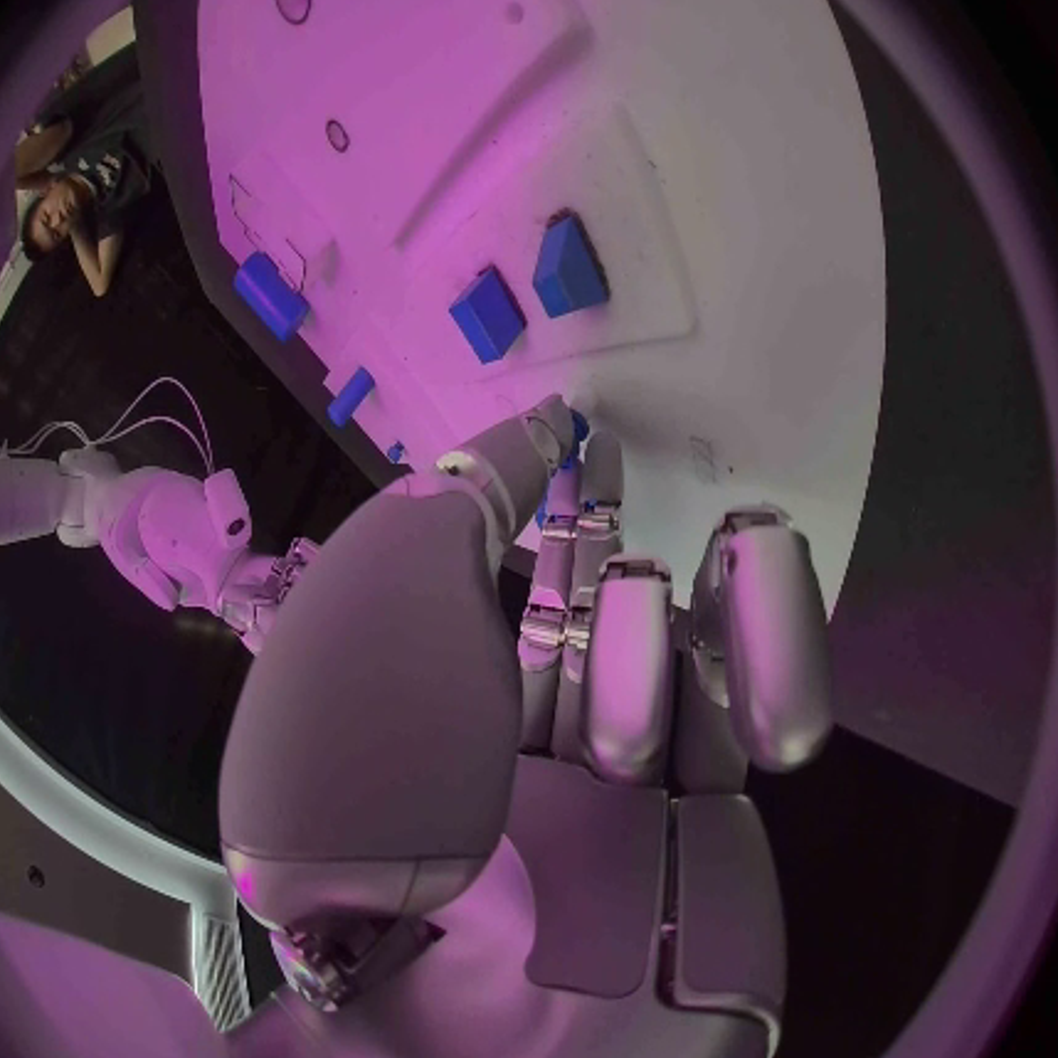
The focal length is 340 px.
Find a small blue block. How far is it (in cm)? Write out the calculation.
Location: (484, 311)
Edge pixels: (470, 286), (508, 346)
Apparent span = √((508 − 470)² + (346 − 286)²) = 71 px
Physical span ≈ 2.1 cm
Depth = focal length × physical span ÷ apparent span = 340 × 2.1 ÷ 71 = 10.1 cm
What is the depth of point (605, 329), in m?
0.092
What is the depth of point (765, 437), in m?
0.084
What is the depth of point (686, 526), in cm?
14.6
